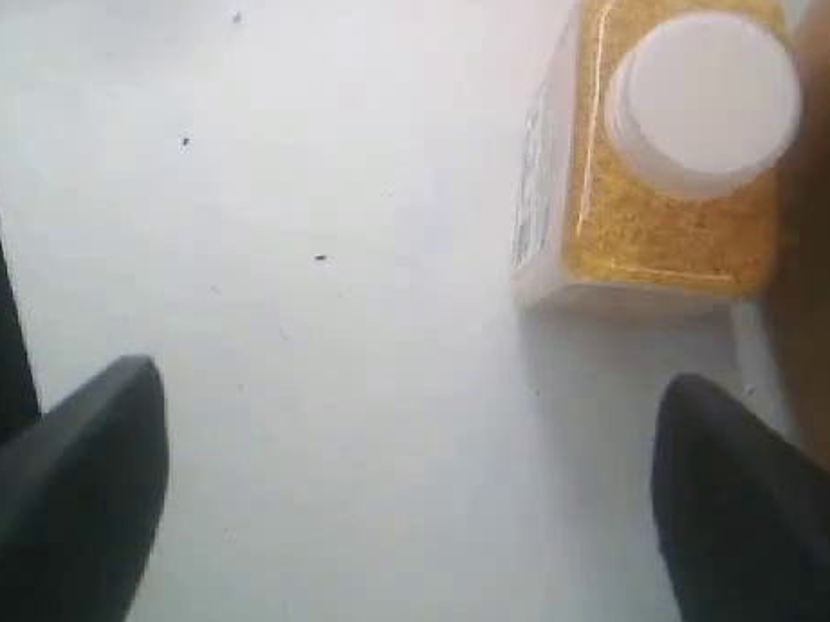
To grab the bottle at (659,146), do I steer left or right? Right.
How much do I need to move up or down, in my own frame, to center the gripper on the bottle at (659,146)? Up 1.4 cm.
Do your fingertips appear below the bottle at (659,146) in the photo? Yes.
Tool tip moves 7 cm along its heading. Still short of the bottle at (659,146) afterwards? Yes.
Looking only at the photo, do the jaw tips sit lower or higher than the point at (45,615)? Higher.
